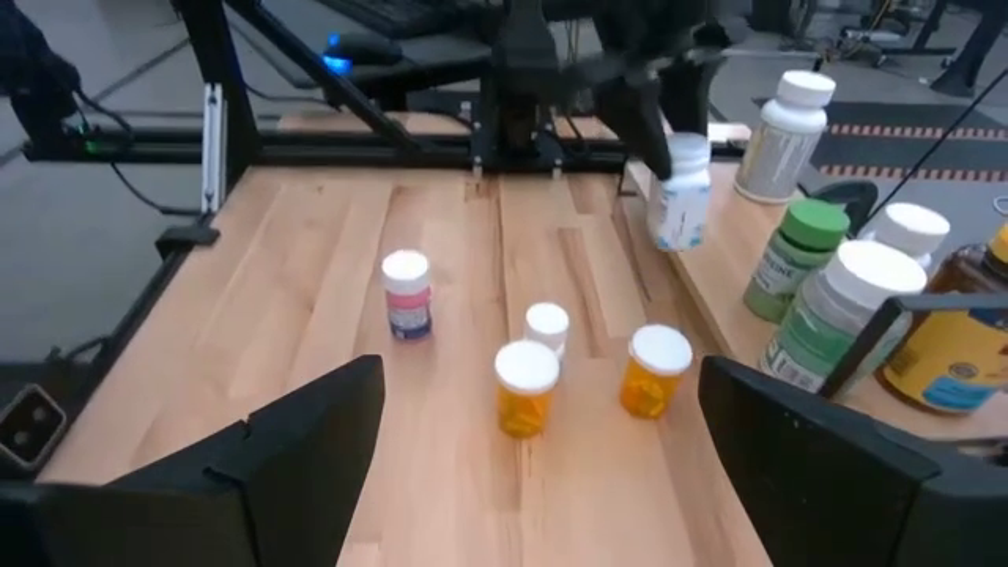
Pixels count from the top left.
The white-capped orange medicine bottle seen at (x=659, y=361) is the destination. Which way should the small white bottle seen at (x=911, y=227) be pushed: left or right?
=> Left
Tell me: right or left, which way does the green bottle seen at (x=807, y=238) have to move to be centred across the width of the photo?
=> Left
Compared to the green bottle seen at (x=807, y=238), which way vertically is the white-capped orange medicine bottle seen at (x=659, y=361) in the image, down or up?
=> Down
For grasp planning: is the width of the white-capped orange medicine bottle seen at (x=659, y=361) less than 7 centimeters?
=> Yes
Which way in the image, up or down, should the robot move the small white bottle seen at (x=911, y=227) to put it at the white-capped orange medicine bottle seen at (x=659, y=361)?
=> Down
